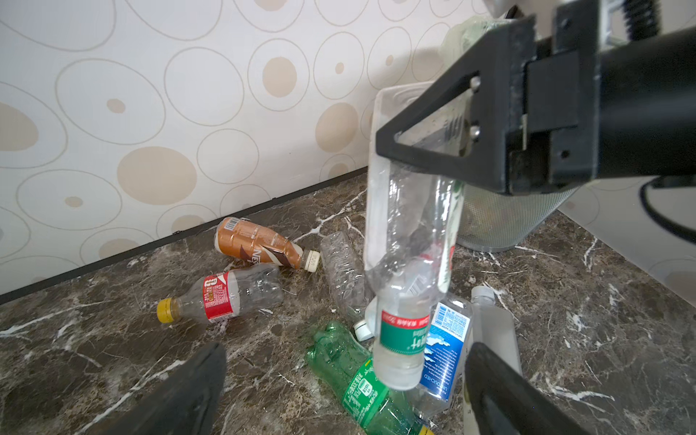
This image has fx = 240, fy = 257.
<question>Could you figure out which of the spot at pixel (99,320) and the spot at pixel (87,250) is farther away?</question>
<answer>spot at pixel (87,250)</answer>
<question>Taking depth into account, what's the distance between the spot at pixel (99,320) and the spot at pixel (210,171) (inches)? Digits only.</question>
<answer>10.2</answer>
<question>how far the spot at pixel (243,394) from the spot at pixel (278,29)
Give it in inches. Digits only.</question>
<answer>18.4</answer>
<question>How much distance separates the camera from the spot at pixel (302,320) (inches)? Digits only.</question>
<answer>14.4</answer>
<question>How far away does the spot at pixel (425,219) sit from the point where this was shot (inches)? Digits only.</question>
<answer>6.3</answer>
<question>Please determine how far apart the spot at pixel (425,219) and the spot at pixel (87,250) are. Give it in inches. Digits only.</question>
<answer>21.7</answer>
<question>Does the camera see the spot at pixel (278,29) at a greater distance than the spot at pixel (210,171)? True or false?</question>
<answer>false</answer>
